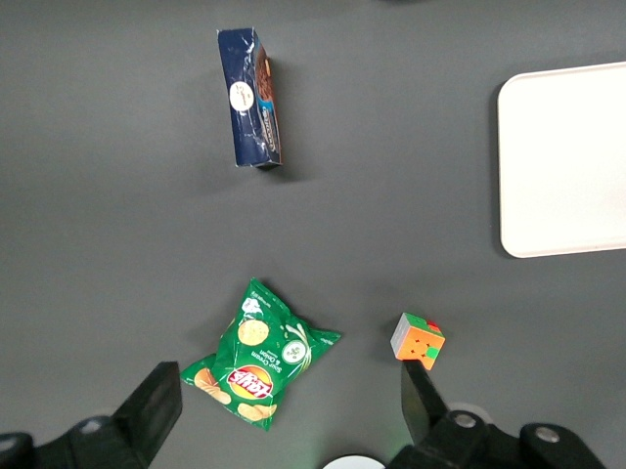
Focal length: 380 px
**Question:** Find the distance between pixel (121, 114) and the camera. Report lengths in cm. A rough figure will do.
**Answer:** 48 cm

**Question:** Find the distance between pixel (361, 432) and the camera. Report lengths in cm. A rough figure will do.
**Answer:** 59 cm

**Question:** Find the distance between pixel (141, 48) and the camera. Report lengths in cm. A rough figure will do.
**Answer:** 46 cm

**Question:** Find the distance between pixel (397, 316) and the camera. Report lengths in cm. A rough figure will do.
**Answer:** 54 cm

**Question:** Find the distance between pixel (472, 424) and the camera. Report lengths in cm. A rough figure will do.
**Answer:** 10 cm

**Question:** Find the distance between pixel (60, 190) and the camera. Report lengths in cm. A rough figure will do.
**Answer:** 50 cm

